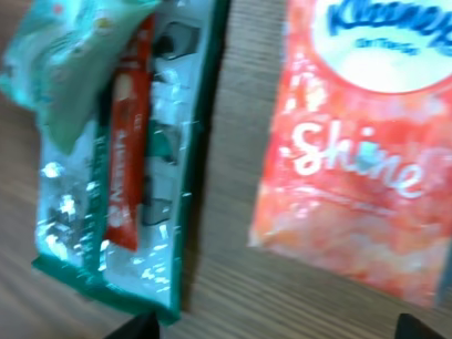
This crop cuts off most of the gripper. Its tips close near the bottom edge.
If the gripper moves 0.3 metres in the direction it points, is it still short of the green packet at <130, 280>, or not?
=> No.
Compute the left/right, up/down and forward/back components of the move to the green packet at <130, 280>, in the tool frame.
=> 10.7 centimetres to the left, 9.2 centimetres down, 14.0 centimetres forward.
